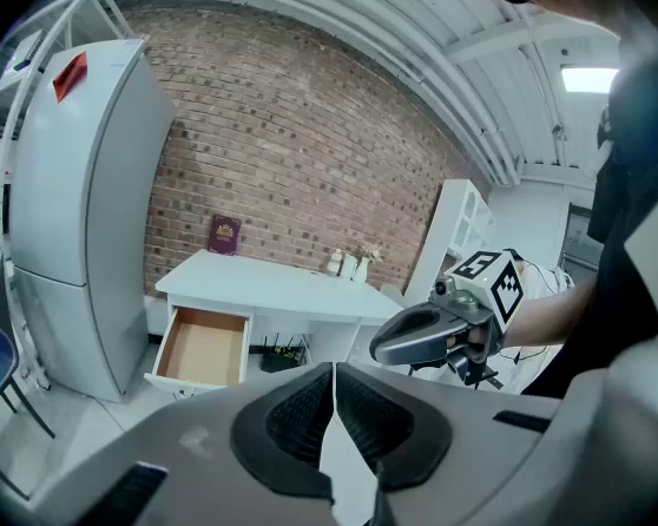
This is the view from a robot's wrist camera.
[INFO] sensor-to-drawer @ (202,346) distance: 576 millimeters
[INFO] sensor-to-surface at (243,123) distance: 865 millimeters
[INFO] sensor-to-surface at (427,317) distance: 203 millimeters
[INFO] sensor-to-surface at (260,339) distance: 1178 millimeters
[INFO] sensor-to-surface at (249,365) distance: 1089 millimeters
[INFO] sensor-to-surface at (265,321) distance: 1140 millimeters
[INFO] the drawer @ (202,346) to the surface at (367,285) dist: 1133 millimeters
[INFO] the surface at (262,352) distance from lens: 1225 millimeters
